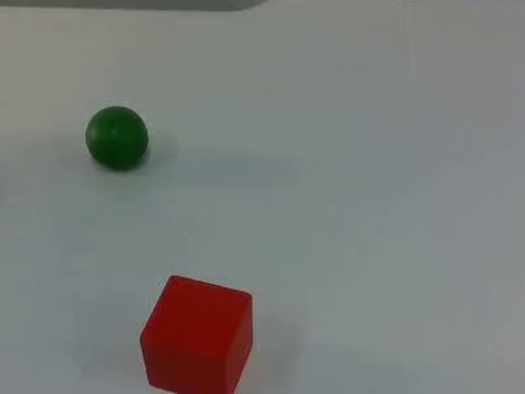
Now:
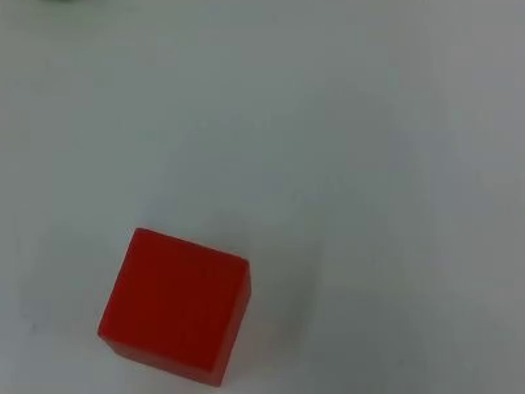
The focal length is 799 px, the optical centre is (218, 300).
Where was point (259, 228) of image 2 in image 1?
[260, 305]
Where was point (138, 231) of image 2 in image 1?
[172, 277]
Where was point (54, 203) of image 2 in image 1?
[106, 289]
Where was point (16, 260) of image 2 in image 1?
[74, 324]
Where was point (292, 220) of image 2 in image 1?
[285, 301]
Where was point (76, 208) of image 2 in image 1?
[123, 292]
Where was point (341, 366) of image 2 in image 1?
out of view
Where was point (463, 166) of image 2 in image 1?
[411, 270]
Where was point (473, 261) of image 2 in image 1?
[422, 328]
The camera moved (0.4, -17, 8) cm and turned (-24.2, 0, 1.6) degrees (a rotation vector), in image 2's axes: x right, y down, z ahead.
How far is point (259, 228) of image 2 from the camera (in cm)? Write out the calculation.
Match in image 1: (260, 305)
Lens distortion: small
Corrected for the turn = (260, 305) rotated by (24.2, 0, -1.6) degrees = (259, -54)
Parallax in y = -54 − 228 = -282 px
Pixels from centre = -54 − 300 = -354 px
Depth = (focal length × move down − pixels from centre × move ahead) ÷ parallax = (799 × (-17) − (-354) × 8) ÷ (-282) = (-13583 − (-2832)) ÷ (-282) = -10751 ÷ (-282) = 38.1 cm
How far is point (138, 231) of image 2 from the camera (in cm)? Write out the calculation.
Match in image 1: (172, 277)
Lens distortion: small
Corrected for the turn = (172, 277) rotated by (24.2, 0, -1.6) degrees = (161, -86)
Parallax in y = -86 − 231 = -317 px
Pixels from centre = -86 − 300 = -386 px
Depth = (focal length × move down − pixels from centre × move ahead) ÷ parallax = (799 × (-17) − (-386) × 8) ÷ (-317) = (-13583 − (-3088)) ÷ (-317) = -10495 ÷ (-317) = 33.1 cm
